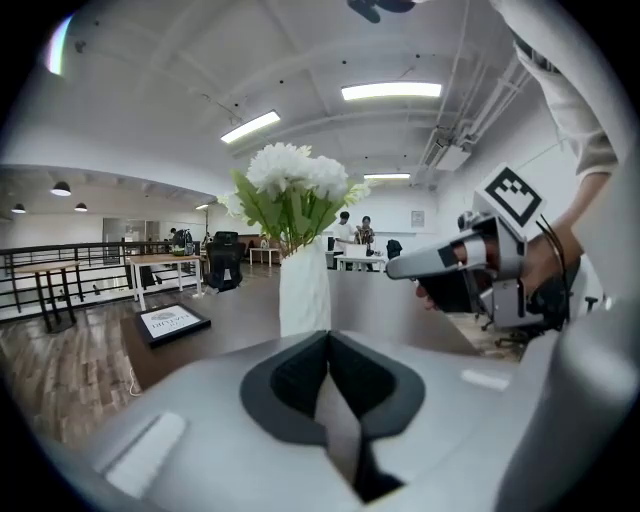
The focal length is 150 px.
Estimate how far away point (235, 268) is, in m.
1.919
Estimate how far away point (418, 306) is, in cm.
43.6
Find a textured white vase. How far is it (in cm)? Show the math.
Location: (305, 297)
Endpoints: (280, 288), (328, 285)
Apparent span = sqrt((328 - 280)^2 + (288 - 285)^2) = 48 px
Real span: about 6.0 cm
Distance from the camera = focal length * real span / apparent span = 150 * 6.0 / 48 = 18.8 cm
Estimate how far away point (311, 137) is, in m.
2.905
